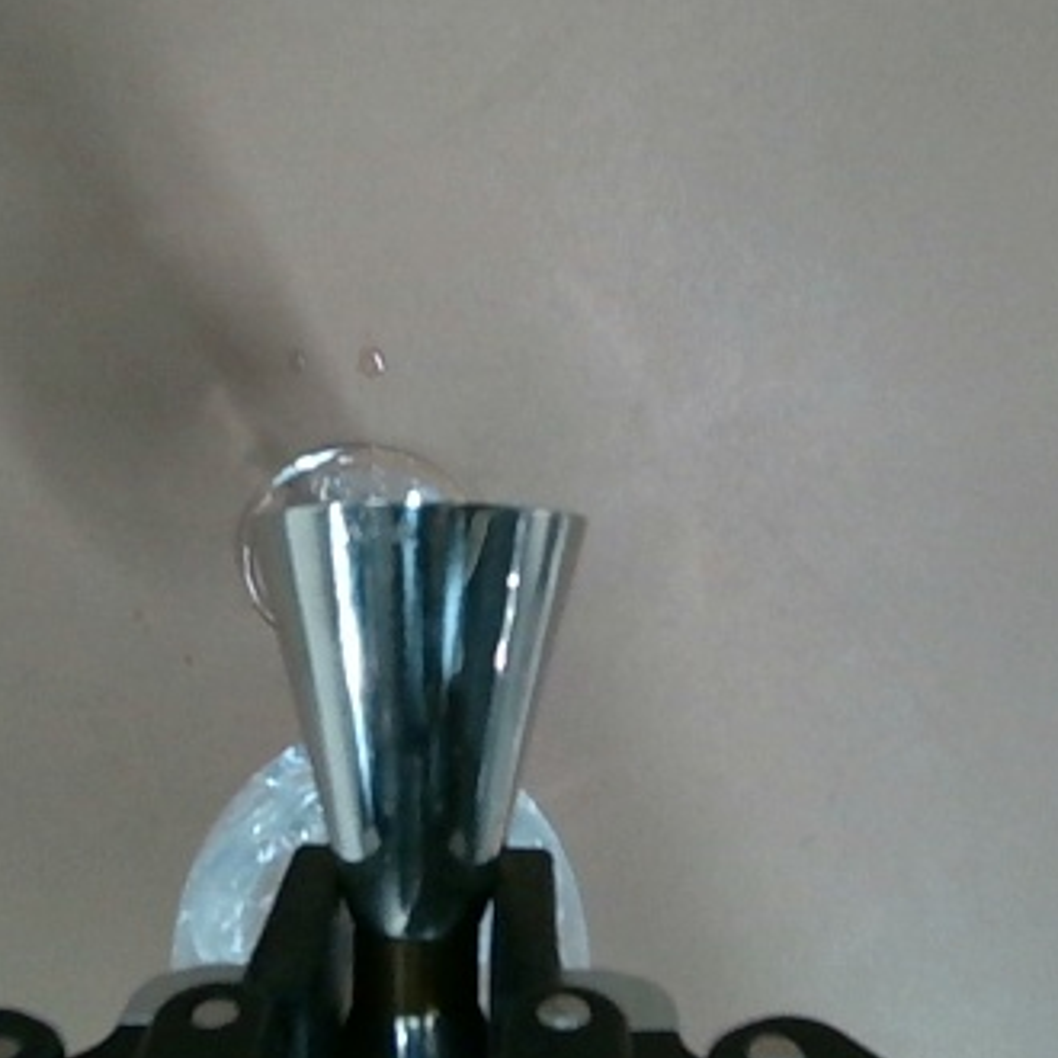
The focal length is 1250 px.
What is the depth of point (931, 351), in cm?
34.2
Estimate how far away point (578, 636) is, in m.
0.38
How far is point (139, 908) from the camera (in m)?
0.41
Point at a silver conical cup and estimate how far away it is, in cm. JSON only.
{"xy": [411, 607], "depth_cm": 14.1}
